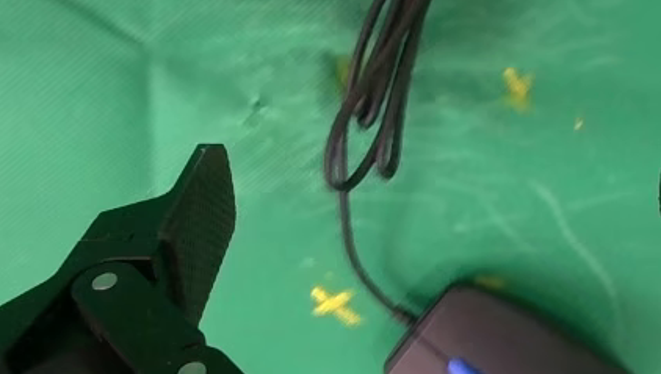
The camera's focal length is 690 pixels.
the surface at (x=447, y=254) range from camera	231 mm.
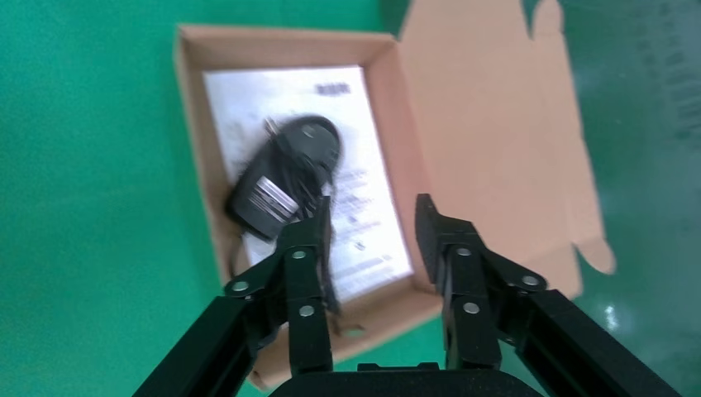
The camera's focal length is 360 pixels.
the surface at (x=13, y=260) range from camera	208 mm.
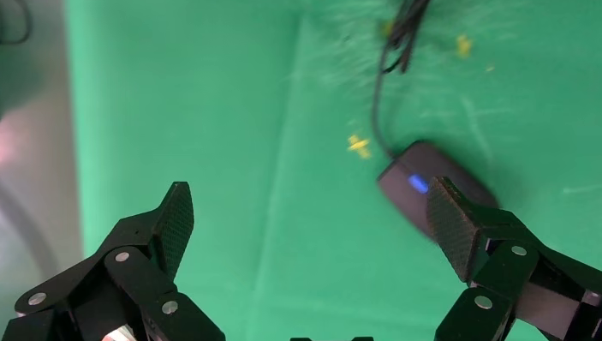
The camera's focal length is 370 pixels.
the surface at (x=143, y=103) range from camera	264 mm.
